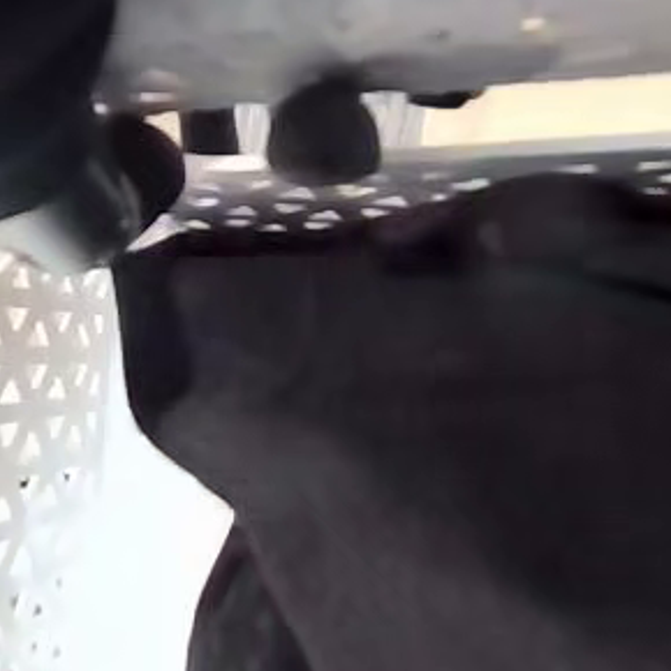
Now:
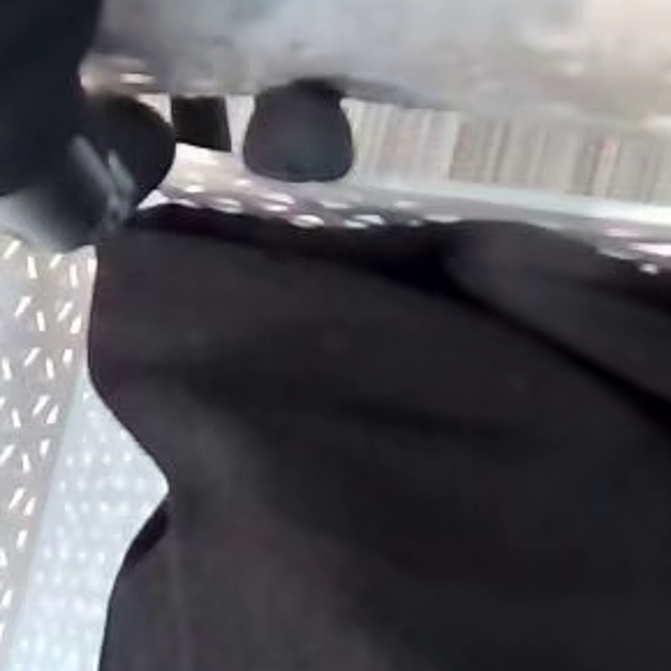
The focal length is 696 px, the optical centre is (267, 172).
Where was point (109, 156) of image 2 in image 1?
on the gripper
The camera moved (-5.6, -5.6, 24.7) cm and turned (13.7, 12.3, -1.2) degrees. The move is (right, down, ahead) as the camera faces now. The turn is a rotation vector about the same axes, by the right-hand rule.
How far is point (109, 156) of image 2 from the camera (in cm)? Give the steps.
Same point in image 1: it moves with the camera, so can't triangulate
Depth by eye ≈ 9.8 cm
